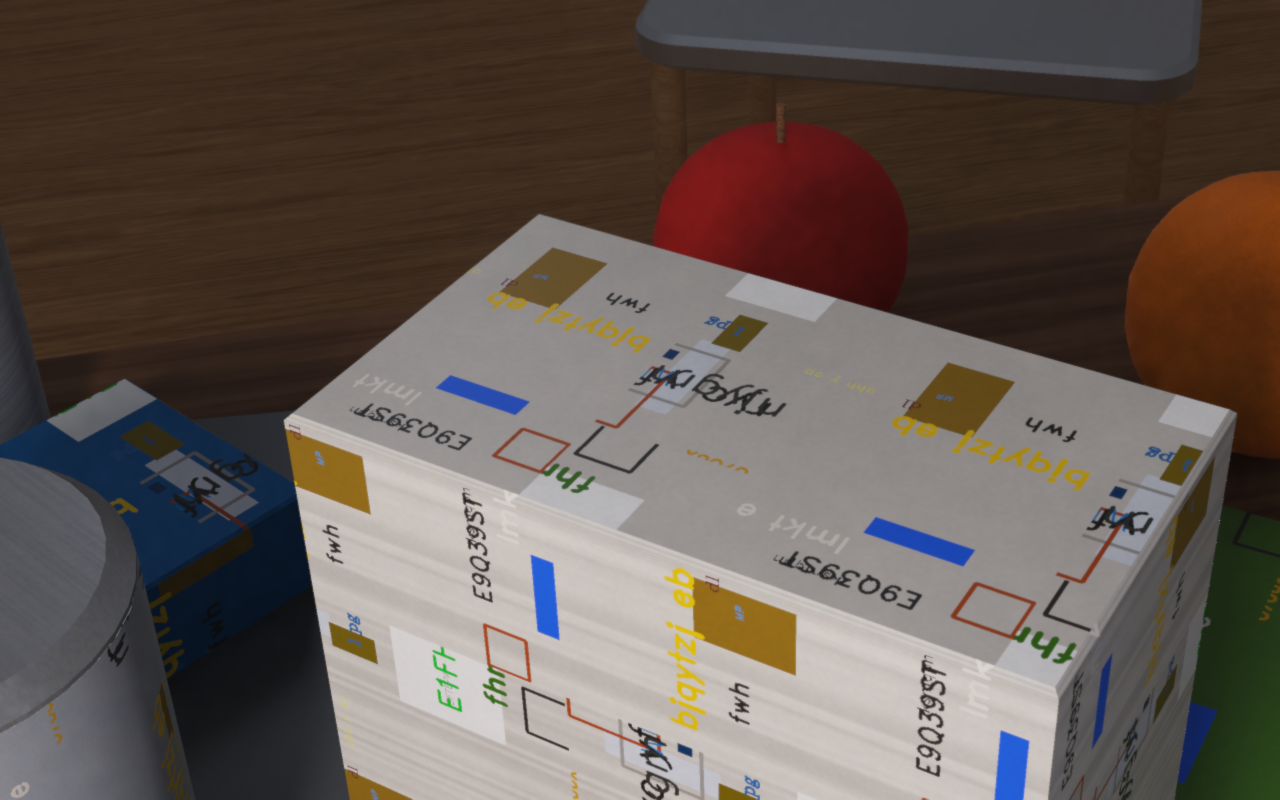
Question: From where this photo was taken, how far away is the spot at pixel (1255, 708) in inches? Format: JSON
Answer: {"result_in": 16.5}

Question: Where along the depth axis is the spot at pixel (583, 59), counting from the camera in inches? Format: JSON
Answer: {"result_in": 102.7}

Question: Tell me the distance from the camera to the spot at pixel (26, 306). (in inches) Format: JSON
Answer: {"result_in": 85.6}

